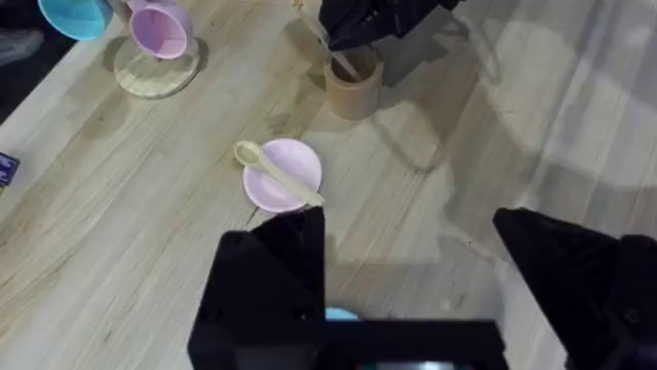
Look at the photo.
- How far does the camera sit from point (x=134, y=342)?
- Approx. 34.0 cm
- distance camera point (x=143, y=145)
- Approx. 40.8 cm
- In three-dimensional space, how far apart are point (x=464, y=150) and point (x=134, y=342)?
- Approx. 36.6 cm
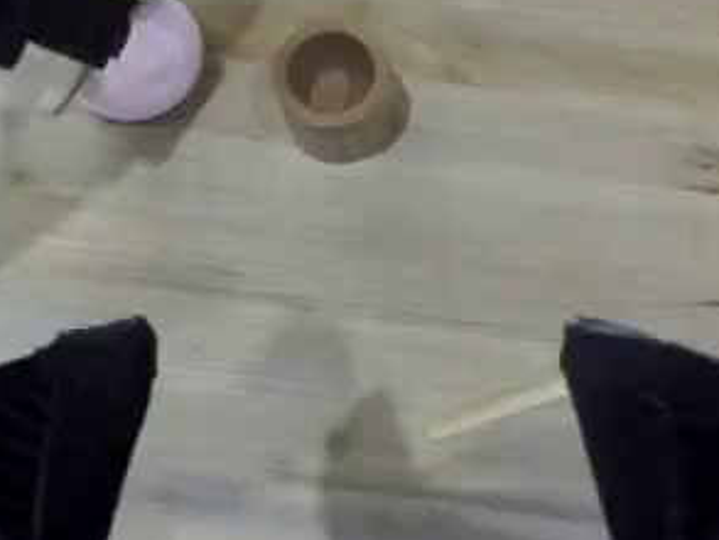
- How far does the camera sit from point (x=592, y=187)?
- Approx. 48.4 cm
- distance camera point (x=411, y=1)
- Approx. 50.9 cm
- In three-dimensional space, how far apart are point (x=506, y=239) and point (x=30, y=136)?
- Approx. 27.2 cm
